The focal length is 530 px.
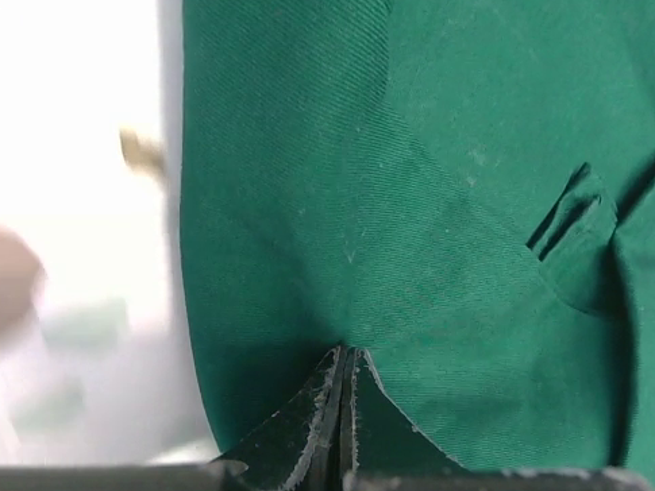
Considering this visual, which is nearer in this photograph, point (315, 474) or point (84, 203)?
point (315, 474)

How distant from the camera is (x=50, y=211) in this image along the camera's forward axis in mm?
100

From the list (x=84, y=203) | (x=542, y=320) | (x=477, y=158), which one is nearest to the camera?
(x=84, y=203)

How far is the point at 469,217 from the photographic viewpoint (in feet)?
0.530

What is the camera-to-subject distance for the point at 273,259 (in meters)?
0.123

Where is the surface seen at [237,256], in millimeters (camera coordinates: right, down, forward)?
(-20, 3, 119)

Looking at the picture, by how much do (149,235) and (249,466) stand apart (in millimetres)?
57

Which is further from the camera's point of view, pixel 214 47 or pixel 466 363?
pixel 466 363

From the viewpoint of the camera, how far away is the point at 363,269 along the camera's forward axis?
140 millimetres

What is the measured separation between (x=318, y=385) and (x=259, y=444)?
1.20 inches

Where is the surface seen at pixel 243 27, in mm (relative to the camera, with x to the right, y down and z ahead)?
(-16, -42, 104)

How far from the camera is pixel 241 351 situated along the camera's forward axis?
128 mm

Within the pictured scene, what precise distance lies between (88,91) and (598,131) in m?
0.174

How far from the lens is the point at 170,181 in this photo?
0.359ft

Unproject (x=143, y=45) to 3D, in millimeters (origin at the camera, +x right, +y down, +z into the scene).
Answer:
(-33, -36, 99)

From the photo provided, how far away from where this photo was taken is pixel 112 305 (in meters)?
0.112

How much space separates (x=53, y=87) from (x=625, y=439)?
237 millimetres

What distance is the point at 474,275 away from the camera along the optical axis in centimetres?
16.8

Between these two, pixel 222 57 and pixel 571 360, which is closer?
pixel 222 57

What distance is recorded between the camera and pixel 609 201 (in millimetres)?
208

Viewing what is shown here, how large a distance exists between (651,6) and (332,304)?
166 mm

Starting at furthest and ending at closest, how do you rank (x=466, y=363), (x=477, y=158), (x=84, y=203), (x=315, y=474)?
(x=466, y=363) → (x=477, y=158) → (x=84, y=203) → (x=315, y=474)

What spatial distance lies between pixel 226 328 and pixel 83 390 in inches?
1.26
